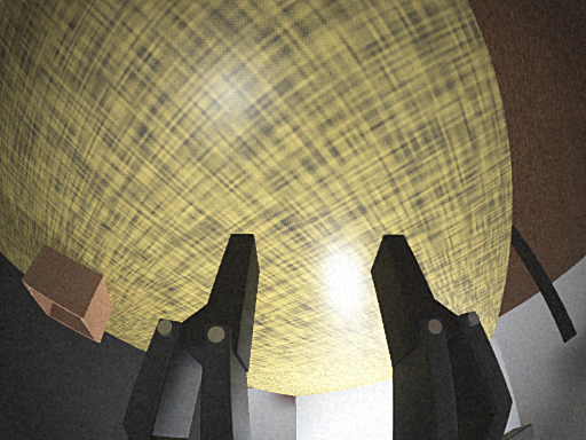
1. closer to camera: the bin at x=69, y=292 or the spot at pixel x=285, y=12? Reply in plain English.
The nearer one is the spot at pixel x=285, y=12.
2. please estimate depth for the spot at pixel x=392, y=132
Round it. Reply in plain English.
Looks like 11 cm.
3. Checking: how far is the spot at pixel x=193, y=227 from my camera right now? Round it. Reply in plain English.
I'd estimate 15 cm.
